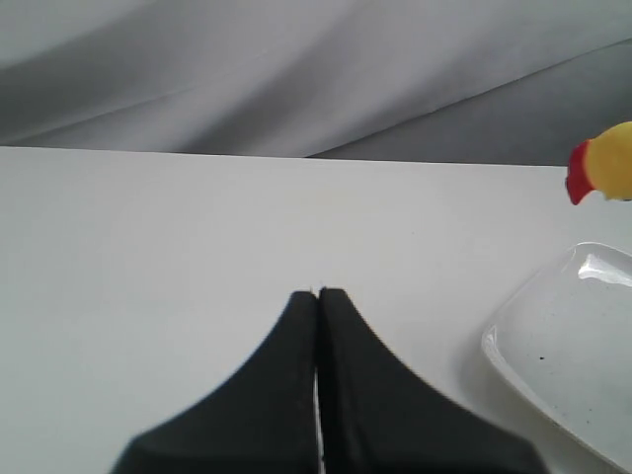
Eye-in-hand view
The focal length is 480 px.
What's the range from the camera to point (62, 253)?
A) 980mm B) 474mm
=> B) 474mm
From where the camera is, is point (148, 414) the more distant one compared to point (123, 192)?
A) Yes B) No
=> B) No
Please determine whether point (62, 203) is closer to the camera than point (470, 319).
A) No B) Yes
=> A) No
Not the pixel distance, the real one: how far is point (520, 372) from point (62, 203)?
A) 495mm B) 134mm C) 953mm D) 257mm
=> A) 495mm
How far is point (520, 372) from where the picture was taken?
A) 354mm B) 505mm C) 720mm D) 248mm
=> A) 354mm
